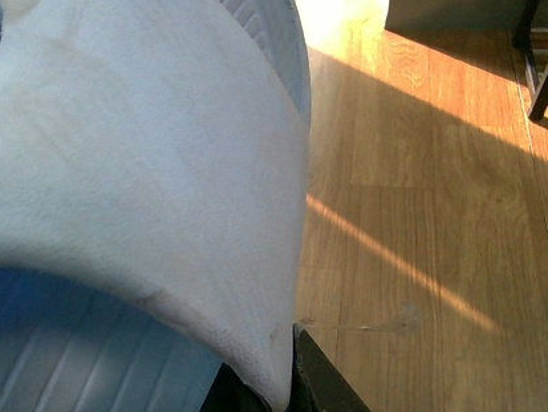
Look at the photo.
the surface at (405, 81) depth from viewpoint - 84.9 centimetres.
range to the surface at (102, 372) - 11.7 centimetres.
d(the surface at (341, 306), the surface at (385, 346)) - 6.3 centimetres.
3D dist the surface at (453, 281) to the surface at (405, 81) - 36.3 centimetres.
